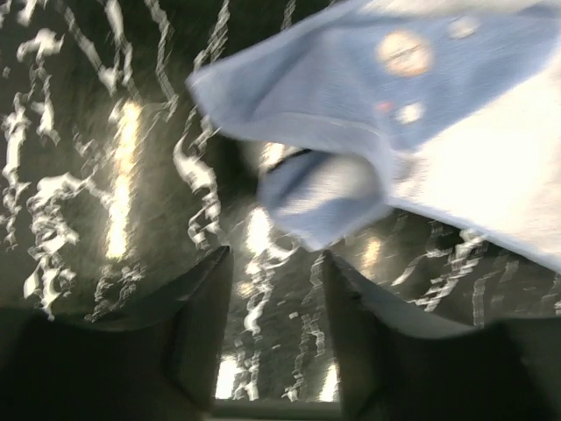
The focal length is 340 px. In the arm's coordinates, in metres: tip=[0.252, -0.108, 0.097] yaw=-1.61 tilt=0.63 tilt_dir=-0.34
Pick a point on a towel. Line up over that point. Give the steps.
Towel: pixel (427, 116)
Spot straight below the gripper: (251, 209)
Offset right in the picture: about 0.116 m
Offset up in the picture: about 0.063 m
Picture right, in the arm's axes = (cos(yaw), sin(yaw)) = (cos(-1.61), sin(-1.61)) = (-0.039, -0.999)
Picture up, in the arm's axes = (-sin(yaw), cos(yaw)) = (0.999, -0.039)
Move = offset right * picture right + offset up * picture up = 0.116 * (-0.039, -0.999) + 0.063 * (0.999, -0.039) = (0.058, -0.118) m
Goal = tip + move = (0.252, -0.108) + (0.058, -0.118) = (0.310, -0.226) m
Length of the move = sqrt(0.058^2 + (-0.118)^2) = 0.131 m
Lined up already (within 0.02 m)? 0.131 >= 0.02, so no
